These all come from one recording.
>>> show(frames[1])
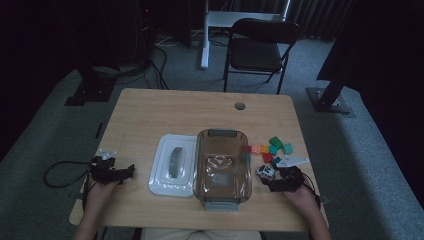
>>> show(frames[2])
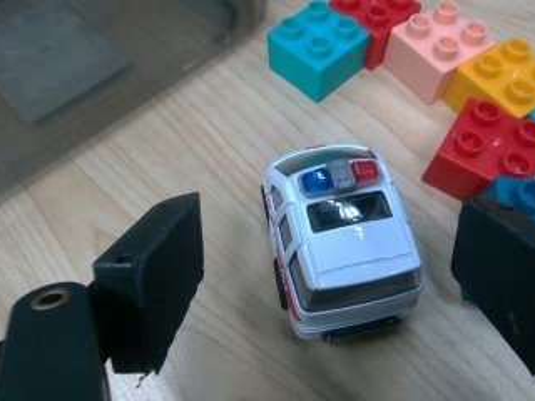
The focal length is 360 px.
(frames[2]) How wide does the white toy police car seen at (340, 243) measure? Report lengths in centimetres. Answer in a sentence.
To grasp the white toy police car seen at (340, 243), the gripper must open about 3.9 cm.
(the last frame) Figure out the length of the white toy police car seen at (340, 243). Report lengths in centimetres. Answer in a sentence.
The estimated length of the white toy police car seen at (340, 243) is 5.7 cm.
